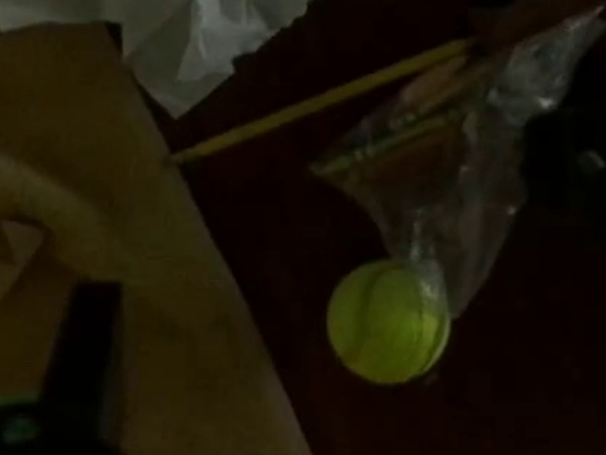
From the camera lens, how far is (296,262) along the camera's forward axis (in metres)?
0.589

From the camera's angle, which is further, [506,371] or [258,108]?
[506,371]

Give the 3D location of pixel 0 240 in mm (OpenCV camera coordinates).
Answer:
(-158, 7, 551)

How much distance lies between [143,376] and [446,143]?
21.6cm

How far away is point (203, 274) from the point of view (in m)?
0.568

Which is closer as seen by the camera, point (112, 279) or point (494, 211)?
point (494, 211)

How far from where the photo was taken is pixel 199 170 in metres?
0.557

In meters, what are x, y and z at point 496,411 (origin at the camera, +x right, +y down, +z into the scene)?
(0.112, 0.107, 0.650)

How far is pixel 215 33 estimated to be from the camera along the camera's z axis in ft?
1.622

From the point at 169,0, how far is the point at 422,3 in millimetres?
125

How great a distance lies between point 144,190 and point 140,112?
0.136 ft

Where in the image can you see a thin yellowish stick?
[319,100]

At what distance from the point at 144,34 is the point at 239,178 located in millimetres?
96

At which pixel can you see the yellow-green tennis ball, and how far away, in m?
(386, 323), 0.545 m

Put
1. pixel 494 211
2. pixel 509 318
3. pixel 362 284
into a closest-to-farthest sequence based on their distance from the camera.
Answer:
pixel 494 211, pixel 362 284, pixel 509 318

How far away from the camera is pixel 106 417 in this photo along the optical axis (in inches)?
5.40

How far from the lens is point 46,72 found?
52.0cm

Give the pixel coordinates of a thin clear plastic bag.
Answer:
(474, 168)

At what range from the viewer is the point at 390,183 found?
1.814 ft

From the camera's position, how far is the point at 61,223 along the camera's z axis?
545mm
